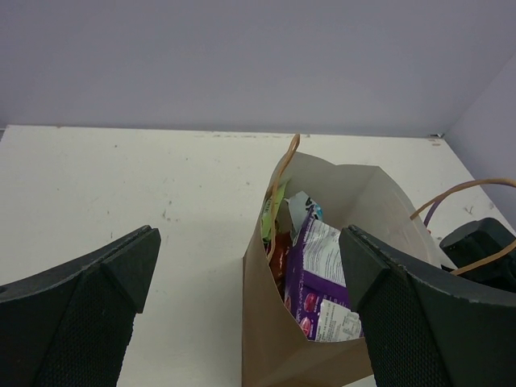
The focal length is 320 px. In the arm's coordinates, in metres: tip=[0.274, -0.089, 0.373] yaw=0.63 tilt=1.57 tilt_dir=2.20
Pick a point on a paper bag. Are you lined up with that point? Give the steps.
Paper bag: pixel (359, 195)
Spot straight below the gripper: below the image
Gap right in the image ≈ 0.157 m
Gap up in the image ≈ 0.173 m
Image right, in the arm's axes = (cos(yaw), sin(yaw)) = (cos(0.63), sin(0.63)) = (0.808, 0.589)
Image up, in the arm's axes = (-sin(yaw), cos(yaw)) = (-0.589, 0.808)
Move = gap right × image right + gap up × image up = 0.157 × (0.808, 0.589) + 0.173 × (-0.589, 0.808) = (0.025, 0.232) m
Target = tip + move = (0.274, -0.089) + (0.025, 0.232) = (0.299, 0.143) m
Distance to move = √(0.025² + 0.232²) = 0.233 m
Lined up (within 0.02 m)? 0.233 ≥ 0.02, so no
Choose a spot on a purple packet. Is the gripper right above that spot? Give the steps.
Purple packet: pixel (316, 292)
Spot straight below the gripper: below the image
Gap right in the image ≈ 0.094 m
Gap up in the image ≈ 0.053 m
Image right, in the arm's axes = (cos(yaw), sin(yaw)) = (cos(0.63), sin(0.63)) = (0.808, 0.589)
Image up, in the arm's axes = (-sin(yaw), cos(yaw)) = (-0.589, 0.808)
Move = gap right × image right + gap up × image up = 0.094 × (0.808, 0.589) + 0.053 × (-0.589, 0.808) = (0.045, 0.098) m
Target = tip + move = (0.274, -0.089) + (0.045, 0.098) = (0.319, 0.009) m
Distance to move = √(0.045² + 0.098²) = 0.108 m
Lined up (within 0.02 m)? 0.108 ≥ 0.02, so no
